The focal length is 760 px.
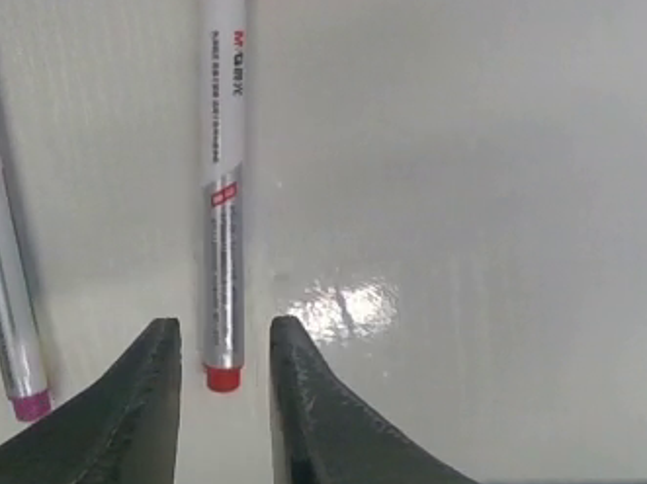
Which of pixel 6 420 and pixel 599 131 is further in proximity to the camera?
pixel 599 131

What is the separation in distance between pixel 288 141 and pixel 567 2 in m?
0.083

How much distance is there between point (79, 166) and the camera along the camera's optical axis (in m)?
0.177

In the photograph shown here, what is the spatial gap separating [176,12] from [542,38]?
9.6 cm

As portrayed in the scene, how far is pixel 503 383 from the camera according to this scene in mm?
227

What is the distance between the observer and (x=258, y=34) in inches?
7.13

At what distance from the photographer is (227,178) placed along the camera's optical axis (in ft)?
0.609

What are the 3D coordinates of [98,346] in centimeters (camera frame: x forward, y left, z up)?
(19.0, 5.7, -2.6)

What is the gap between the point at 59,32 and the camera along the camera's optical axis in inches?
6.61

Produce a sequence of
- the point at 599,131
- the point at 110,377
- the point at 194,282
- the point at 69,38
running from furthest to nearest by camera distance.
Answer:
the point at 599,131 > the point at 194,282 > the point at 69,38 > the point at 110,377

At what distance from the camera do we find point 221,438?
0.207m

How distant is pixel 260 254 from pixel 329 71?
5.0 centimetres

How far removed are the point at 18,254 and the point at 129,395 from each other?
8.8cm

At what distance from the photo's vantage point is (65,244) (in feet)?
0.594

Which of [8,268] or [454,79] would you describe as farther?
[454,79]

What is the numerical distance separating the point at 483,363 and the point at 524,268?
1.18 inches

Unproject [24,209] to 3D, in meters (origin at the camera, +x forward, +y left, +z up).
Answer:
(0.176, 0.072, 0.008)

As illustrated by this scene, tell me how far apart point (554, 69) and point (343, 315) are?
87 mm

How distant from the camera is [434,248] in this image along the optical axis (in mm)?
209

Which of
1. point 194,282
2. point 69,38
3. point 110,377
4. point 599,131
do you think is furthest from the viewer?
point 599,131

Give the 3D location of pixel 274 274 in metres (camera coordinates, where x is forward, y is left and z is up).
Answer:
(0.198, 0.013, -0.008)

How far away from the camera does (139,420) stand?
97mm

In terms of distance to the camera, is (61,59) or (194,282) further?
(194,282)
